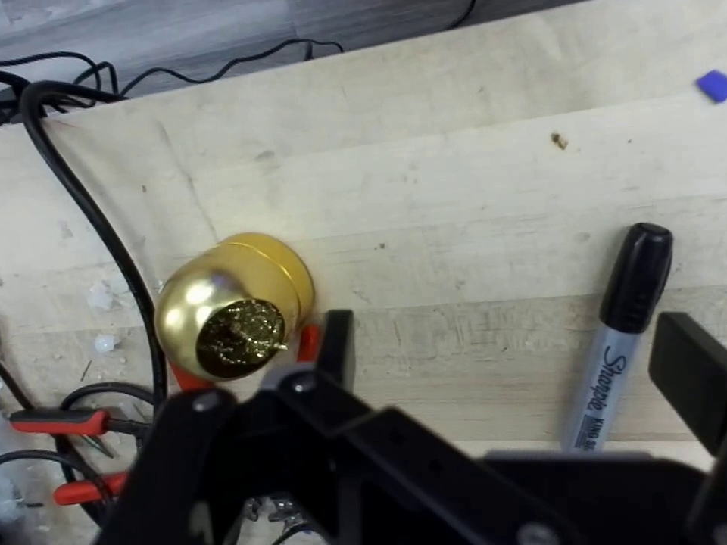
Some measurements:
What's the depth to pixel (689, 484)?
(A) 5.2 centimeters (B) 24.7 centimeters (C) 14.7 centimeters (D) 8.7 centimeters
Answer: (D) 8.7 centimeters
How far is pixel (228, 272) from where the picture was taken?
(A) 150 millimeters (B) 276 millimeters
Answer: (B) 276 millimeters
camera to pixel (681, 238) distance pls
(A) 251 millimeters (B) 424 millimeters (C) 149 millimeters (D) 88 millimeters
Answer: (A) 251 millimeters
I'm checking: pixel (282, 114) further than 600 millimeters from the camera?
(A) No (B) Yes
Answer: (A) No
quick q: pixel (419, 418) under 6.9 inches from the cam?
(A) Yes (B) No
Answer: (B) No
